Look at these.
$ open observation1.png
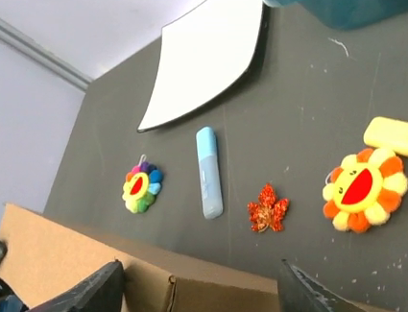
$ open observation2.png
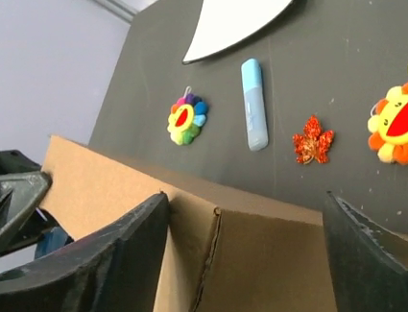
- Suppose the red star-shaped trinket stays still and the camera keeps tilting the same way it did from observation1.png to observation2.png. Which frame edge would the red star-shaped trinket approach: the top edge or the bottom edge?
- The top edge
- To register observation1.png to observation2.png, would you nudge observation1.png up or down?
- Up
